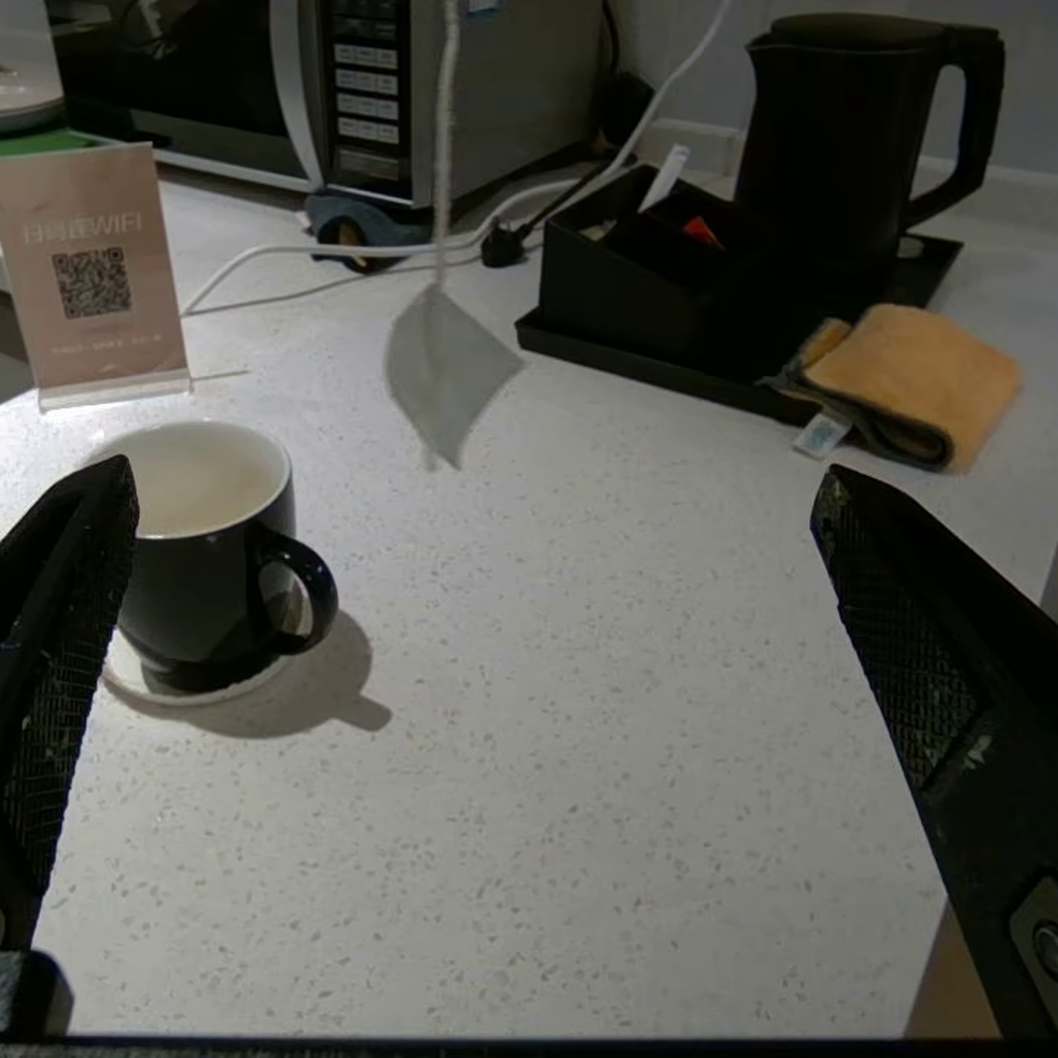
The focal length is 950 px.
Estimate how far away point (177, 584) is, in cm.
37.5
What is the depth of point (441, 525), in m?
0.523
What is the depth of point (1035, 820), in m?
0.083
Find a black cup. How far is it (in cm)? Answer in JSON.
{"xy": [218, 563], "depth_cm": 37.7}
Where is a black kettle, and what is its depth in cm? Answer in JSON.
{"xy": [845, 68], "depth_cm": 65.0}
